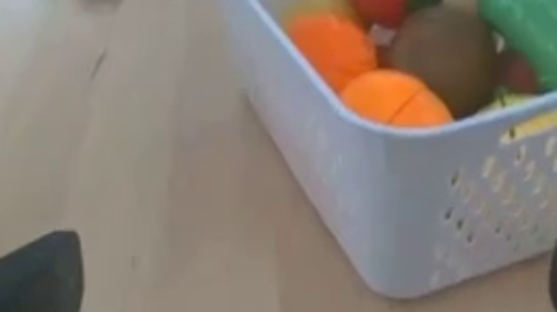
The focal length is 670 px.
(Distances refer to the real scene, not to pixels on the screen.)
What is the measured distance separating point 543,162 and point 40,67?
29.5 cm

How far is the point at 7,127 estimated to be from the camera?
1.156 feet

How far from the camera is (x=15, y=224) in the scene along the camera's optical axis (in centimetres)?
29.4

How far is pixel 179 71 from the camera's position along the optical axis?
38.2 cm

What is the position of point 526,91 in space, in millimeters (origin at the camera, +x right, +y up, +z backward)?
(104, 27, -287)

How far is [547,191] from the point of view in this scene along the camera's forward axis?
0.739ft

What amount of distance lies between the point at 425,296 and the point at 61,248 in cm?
17.5

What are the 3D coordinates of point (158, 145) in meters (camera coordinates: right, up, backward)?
(-0.059, 0.005, -0.331)

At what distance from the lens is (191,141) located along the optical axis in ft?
1.088

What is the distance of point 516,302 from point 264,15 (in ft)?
0.449

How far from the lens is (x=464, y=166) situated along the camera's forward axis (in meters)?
0.202

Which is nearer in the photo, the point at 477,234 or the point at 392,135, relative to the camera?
the point at 392,135

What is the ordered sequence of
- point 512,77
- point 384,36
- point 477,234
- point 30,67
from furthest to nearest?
point 30,67 > point 384,36 > point 512,77 > point 477,234

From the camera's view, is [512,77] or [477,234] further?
[512,77]

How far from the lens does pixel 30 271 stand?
3.50 inches

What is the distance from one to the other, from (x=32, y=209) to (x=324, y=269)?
5.35 inches

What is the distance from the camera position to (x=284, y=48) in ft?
0.764

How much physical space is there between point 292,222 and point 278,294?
0.039 m

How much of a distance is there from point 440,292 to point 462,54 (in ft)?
0.335

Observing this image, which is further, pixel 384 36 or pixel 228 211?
pixel 384 36

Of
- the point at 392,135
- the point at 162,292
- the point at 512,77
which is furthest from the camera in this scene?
the point at 512,77

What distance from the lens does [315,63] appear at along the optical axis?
0.939 ft

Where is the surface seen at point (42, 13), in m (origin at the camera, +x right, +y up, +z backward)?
(-0.159, 0.096, -0.450)
